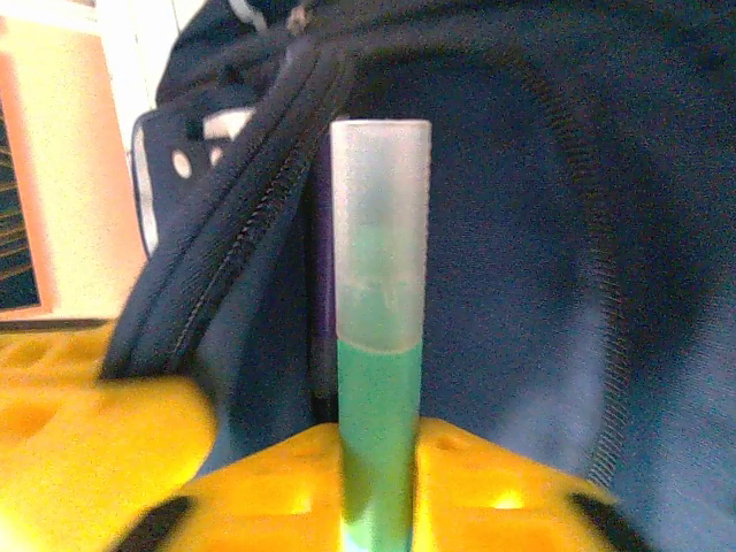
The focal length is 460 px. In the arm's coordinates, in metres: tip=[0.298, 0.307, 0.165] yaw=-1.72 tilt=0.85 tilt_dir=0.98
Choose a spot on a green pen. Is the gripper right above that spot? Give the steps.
Green pen: at (377, 391)
Going straight down, the gripper lands at: (377, 448)
Offset right in the picture ≈ 0.006 m
Offset up in the picture ≈ 0.016 m
Picture right, in the arm's axes = (cos(yaw), sin(yaw)) = (cos(-1.72), sin(-1.72)) = (-0.149, -0.989)
Picture up, in the arm's axes = (-sin(yaw), cos(yaw)) = (0.989, -0.149)
Move = offset right × picture right + offset up × picture up = 0.006 × (-0.149, -0.989) + 0.016 × (0.989, -0.149) = (0.015, -0.008) m
New position = tip + move = (0.298, 0.307) + (0.015, -0.008) = (0.313, 0.299) m
Distance to move = √(0.015² + (-0.008)²) = 0.017 m
Lined up (within 0.02 m)? 0.017 < 0.02, so yes
